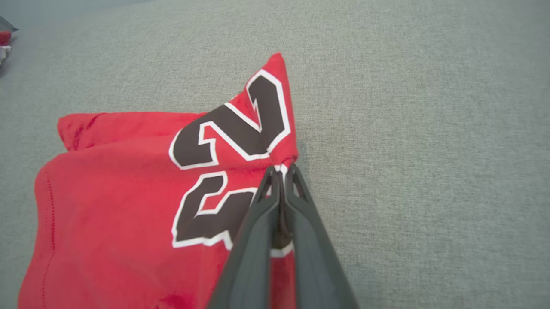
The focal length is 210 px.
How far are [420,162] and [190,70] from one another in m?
0.23

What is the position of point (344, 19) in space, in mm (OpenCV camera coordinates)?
(75, -145, 224)

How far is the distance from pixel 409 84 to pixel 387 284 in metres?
0.16

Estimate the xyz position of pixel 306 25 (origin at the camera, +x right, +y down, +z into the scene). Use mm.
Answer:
(35, -139, 226)

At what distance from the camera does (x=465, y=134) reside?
0.511ft

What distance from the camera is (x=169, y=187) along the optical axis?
0.504ft

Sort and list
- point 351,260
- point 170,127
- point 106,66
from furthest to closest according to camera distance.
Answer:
point 106,66, point 170,127, point 351,260

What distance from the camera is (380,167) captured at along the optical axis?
154mm

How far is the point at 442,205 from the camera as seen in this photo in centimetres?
14.0

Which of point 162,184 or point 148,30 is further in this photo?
point 148,30

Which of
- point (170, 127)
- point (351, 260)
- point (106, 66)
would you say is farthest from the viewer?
point (106, 66)

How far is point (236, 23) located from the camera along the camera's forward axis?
245 millimetres

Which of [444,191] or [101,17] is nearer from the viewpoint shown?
[444,191]

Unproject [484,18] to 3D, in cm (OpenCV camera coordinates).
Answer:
(21.6, -13.9, 20.3)

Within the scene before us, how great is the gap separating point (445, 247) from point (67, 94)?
1.288 ft

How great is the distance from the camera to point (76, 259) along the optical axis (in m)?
0.14

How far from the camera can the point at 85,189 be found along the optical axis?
0.523 feet

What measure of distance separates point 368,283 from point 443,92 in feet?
0.53

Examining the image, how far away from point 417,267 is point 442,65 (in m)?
0.17

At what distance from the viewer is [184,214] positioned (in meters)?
0.14

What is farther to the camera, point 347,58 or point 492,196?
point 347,58

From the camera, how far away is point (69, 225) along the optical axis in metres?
0.15

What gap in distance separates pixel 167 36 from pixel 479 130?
330 millimetres
